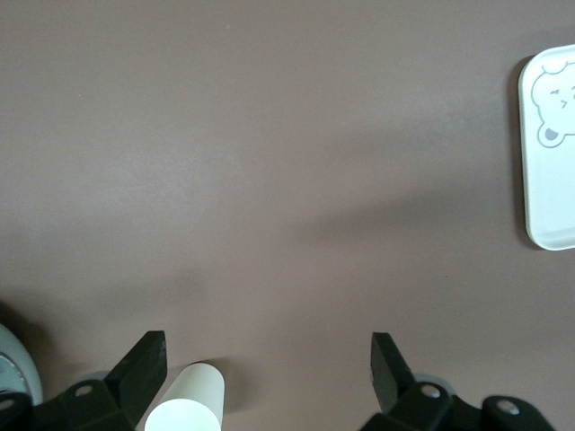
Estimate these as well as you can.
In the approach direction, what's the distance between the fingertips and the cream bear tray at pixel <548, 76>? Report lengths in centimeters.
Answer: Estimated 23.1 centimetres.
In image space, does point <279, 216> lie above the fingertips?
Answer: Yes.
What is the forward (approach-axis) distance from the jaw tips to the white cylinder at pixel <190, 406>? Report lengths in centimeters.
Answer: 16.8 centimetres along the approach axis.
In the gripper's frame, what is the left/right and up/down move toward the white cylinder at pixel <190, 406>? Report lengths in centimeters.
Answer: To center the white cylinder at pixel <190, 406> on the tool axis, the gripper moves 8.9 centimetres to the left and 13.9 centimetres down.
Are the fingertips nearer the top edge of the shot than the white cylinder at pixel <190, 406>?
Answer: Yes.
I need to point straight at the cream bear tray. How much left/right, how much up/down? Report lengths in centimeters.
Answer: That's 29.1 centimetres to the right and 19.8 centimetres up.
